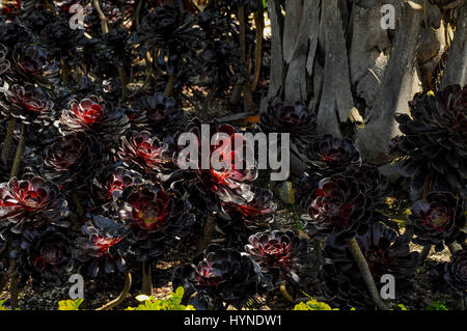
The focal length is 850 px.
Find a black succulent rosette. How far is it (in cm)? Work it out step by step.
Pixel: (378, 261)
Edges: (325, 283), (417, 252)
Span in the image = √((417 − 325)² + (283 − 252)²) = 97 px
Physical span ≈ 22.6 cm
Depth = focal length × physical span / span in the image = 850 × 22.6 / 97 = 198.0 cm
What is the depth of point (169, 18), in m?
2.527
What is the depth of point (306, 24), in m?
2.940
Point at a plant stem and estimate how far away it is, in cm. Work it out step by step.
Pixel: (258, 46)
Edges: (255, 89), (262, 7)
Span in the image = √((262 − 255)² + (89 − 7)²) = 82 px
Physical span ≈ 33.7 cm
Depth = focal length × physical span / span in the image = 850 × 33.7 / 82 = 349.3 cm
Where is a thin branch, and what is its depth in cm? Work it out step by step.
Pixel: (366, 274)
Edges: (351, 239), (383, 309)
Span in the image = √((383 − 351)² + (309 − 239)²) = 77 px
Physical span ≈ 17.2 cm
Depth = focal length × physical span / span in the image = 850 × 17.2 / 77 = 189.9 cm
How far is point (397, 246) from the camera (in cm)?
197.2
